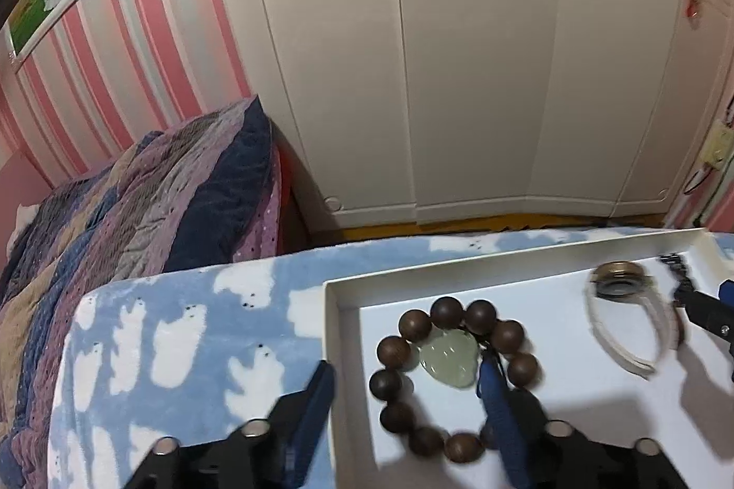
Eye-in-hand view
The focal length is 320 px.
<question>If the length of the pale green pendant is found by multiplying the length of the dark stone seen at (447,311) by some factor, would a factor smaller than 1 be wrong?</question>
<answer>yes</answer>
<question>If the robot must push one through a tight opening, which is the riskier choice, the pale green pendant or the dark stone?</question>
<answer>the pale green pendant</answer>
